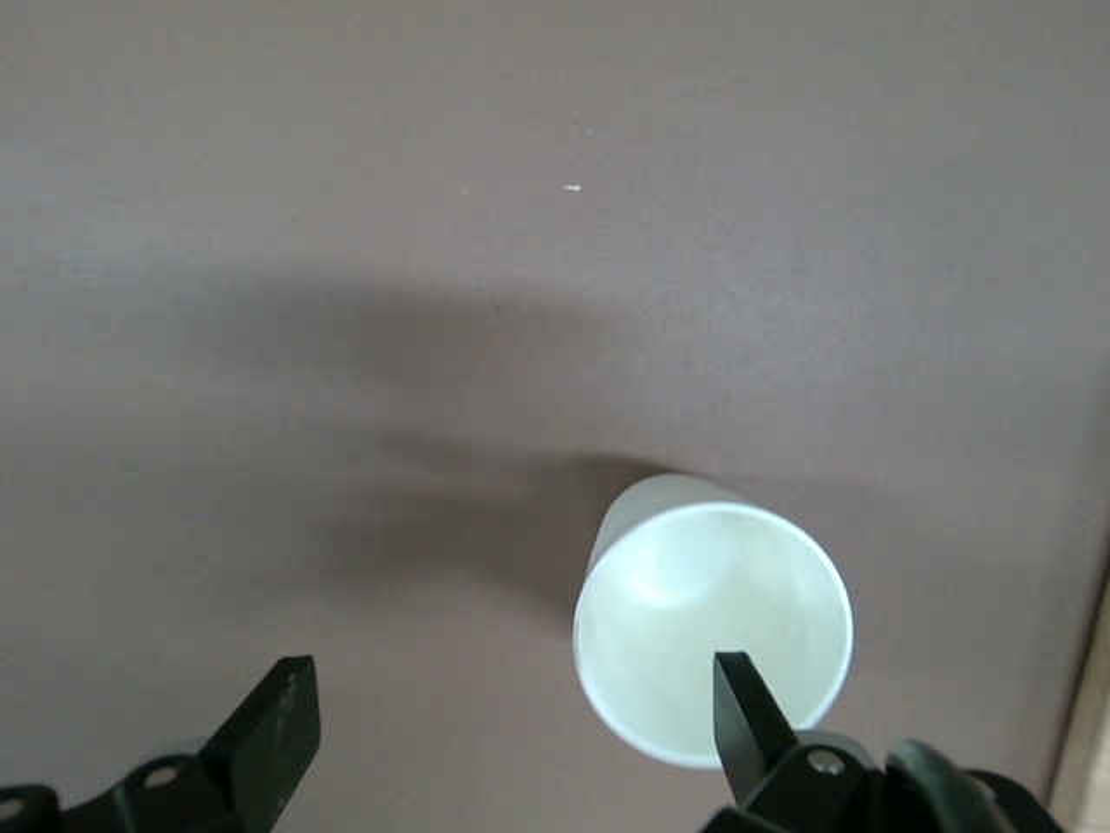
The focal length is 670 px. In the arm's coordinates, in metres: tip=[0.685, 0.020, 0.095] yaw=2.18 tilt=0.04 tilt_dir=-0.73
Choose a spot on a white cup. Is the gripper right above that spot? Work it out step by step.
White cup: pixel (699, 573)
Spot straight below the gripper: (538, 540)
Offset right in the picture ≈ 0.062 m
Offset up in the picture ≈ -0.010 m
Picture right, in the arm's axes = (cos(yaw), sin(yaw)) = (cos(2.18), sin(2.18)) = (-0.572, 0.820)
Picture up, in the arm's axes = (-sin(yaw), cos(yaw)) = (-0.820, -0.572)
Move = offset right × picture right + offset up × picture up = 0.062 × (-0.572, 0.820) + (-0.010) × (-0.820, -0.572) = (-0.027, 0.057) m
New position = tip + move = (0.685, 0.020) + (-0.027, 0.057) = (0.658, 0.077) m
Distance to move = √((-0.027)² + 0.057²) = 0.063 m
Lined up (within 0.02 m)? 0.063 ≥ 0.02, so no
